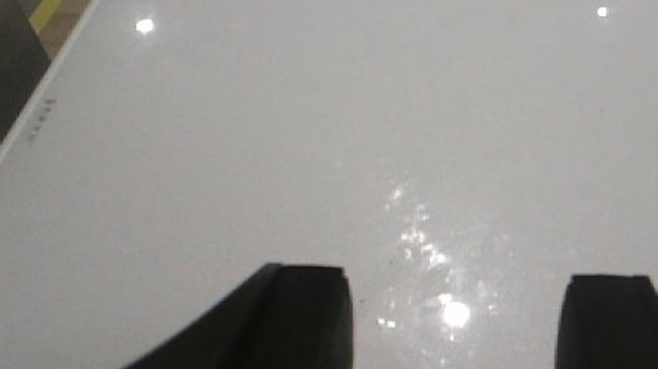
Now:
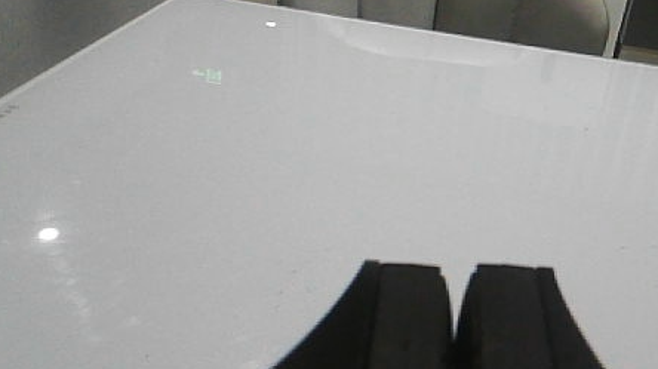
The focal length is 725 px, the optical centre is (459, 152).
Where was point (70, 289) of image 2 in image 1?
hidden
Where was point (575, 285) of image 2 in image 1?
out of view
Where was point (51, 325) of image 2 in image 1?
out of view
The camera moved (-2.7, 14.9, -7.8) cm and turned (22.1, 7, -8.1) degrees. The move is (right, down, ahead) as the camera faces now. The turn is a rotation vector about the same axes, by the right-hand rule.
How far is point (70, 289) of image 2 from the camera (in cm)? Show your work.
In image 1: hidden, so can't triangulate
Estimated depth ≈ 37.8 cm
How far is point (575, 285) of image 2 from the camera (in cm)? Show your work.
In image 1: out of view, so can't triangulate
Estimated depth ≈ 44.9 cm
